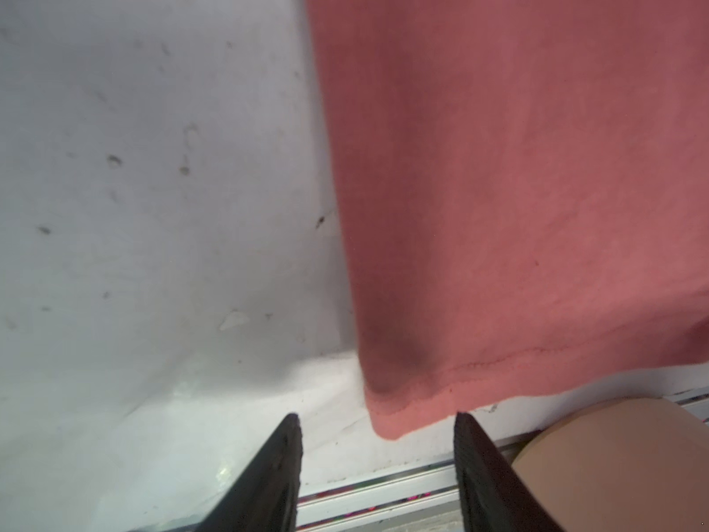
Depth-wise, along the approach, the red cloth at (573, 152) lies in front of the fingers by 0.018 m.
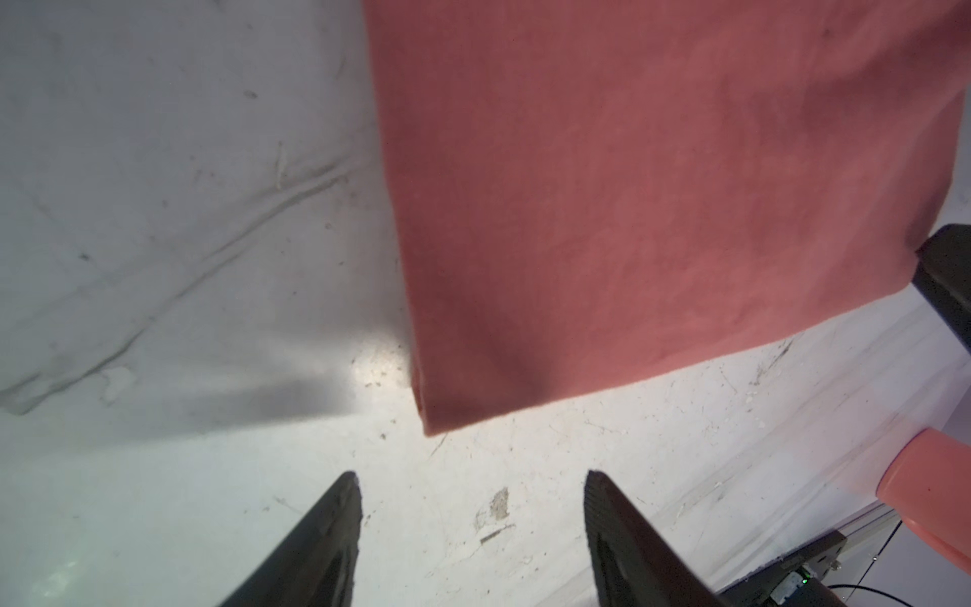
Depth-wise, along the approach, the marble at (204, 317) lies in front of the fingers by 0.013 m.
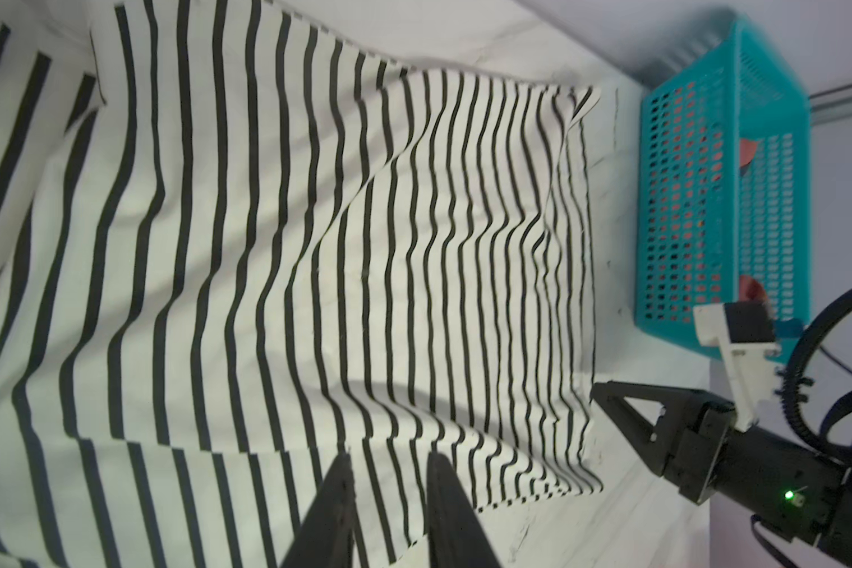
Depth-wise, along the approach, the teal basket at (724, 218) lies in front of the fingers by 0.289 m.
